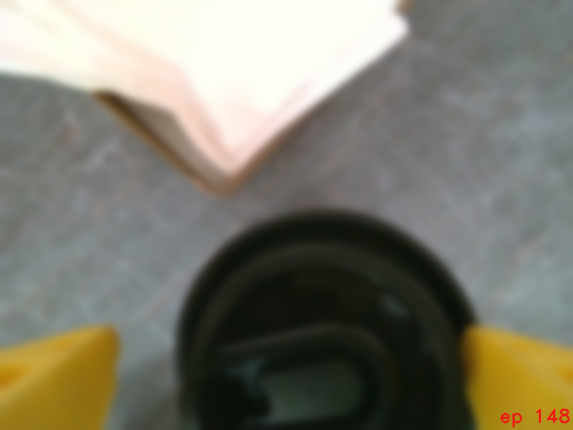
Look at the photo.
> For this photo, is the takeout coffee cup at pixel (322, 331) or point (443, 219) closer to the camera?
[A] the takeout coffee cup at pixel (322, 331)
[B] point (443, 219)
A
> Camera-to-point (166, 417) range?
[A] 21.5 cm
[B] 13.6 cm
A
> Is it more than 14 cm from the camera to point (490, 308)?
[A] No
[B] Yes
B
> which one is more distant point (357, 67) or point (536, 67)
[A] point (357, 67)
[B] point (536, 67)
B
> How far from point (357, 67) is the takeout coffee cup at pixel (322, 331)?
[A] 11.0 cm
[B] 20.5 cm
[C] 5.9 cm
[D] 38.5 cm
A
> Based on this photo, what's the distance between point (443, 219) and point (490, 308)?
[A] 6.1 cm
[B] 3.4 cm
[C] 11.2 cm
A
